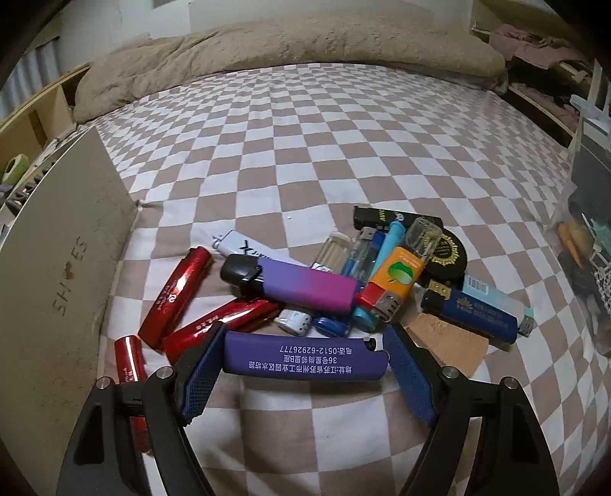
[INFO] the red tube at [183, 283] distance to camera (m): 0.147
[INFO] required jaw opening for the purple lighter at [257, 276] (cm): 2.3
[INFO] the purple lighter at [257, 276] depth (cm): 13.7
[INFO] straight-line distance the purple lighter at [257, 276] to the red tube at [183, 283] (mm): 58
